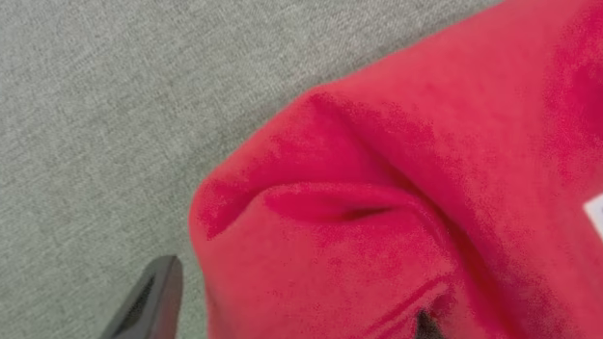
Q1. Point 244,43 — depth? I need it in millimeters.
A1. Roughly 161 millimeters

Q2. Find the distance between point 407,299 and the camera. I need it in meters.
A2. Roughly 0.086 meters

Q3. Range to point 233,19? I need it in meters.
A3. Roughly 0.165 meters

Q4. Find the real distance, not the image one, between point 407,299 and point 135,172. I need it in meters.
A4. Roughly 0.106 meters

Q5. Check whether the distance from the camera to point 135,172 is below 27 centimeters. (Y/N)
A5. Y

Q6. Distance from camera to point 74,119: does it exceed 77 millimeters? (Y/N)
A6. Y

